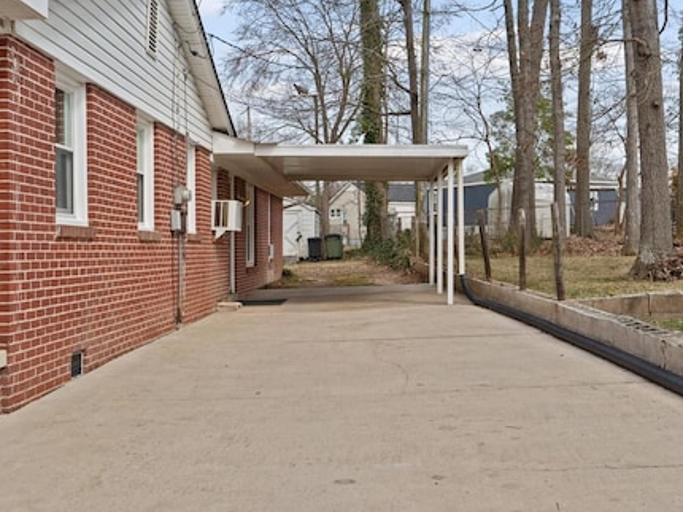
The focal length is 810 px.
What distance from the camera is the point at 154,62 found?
9774 mm

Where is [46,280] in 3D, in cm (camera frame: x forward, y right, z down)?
(631, -229, 19)

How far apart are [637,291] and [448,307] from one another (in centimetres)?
308

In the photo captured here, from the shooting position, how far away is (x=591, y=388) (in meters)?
6.32

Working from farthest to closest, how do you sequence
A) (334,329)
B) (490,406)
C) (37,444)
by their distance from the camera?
1. (334,329)
2. (490,406)
3. (37,444)

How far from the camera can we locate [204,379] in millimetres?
7027

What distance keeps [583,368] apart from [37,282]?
4.62 meters

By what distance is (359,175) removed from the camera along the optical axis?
16.9 meters

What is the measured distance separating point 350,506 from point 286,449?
1045mm

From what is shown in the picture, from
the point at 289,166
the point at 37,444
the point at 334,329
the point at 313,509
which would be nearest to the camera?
the point at 313,509

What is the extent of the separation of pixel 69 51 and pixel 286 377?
3.34 meters

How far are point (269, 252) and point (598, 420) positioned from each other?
1665cm

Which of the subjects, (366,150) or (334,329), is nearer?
(334,329)

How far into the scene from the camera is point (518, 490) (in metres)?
4.01

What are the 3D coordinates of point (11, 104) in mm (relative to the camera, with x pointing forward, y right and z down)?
(5716, -2339, -1077)

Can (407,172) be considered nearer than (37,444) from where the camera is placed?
No

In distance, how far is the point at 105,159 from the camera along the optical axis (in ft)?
25.8

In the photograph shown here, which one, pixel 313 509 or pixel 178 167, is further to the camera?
pixel 178 167

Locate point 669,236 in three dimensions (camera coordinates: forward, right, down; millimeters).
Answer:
(12639, 5116, -312)

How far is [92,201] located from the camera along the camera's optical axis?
7.52m

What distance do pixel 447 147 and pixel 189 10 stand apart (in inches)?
177

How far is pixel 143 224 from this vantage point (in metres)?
9.60

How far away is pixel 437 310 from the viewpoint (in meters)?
12.4
